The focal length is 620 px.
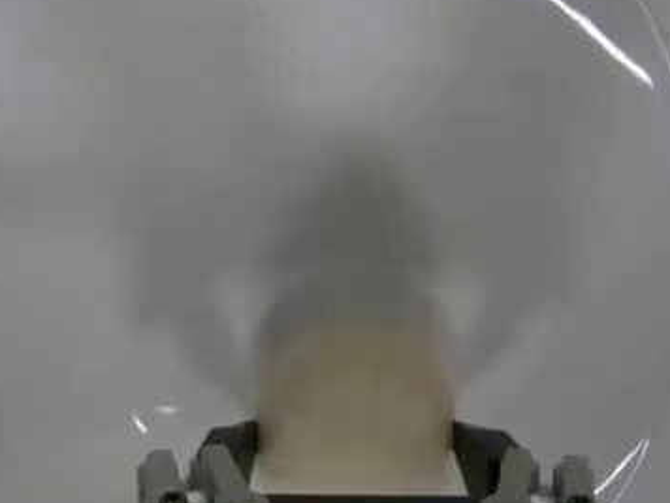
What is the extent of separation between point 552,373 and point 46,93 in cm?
22.6

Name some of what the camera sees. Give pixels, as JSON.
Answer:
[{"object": "bun", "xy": [356, 394]}]

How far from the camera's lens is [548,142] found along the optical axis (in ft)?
0.835

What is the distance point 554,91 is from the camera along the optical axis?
0.831ft

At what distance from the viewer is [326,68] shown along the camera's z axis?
0.246m

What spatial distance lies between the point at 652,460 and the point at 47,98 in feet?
0.944

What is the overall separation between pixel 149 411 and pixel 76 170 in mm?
95

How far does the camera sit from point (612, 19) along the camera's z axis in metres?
0.247

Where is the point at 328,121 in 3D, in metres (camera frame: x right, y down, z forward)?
(-0.003, -0.051, 0.246)

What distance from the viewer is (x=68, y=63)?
0.752 feet

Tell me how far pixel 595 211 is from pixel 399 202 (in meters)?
0.081

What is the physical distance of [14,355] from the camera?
0.224 meters

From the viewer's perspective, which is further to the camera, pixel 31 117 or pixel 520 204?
pixel 520 204

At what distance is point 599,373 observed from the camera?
255mm

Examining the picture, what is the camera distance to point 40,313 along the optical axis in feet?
0.747

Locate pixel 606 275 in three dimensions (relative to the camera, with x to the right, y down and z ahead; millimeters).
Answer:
(112, 10, 255)
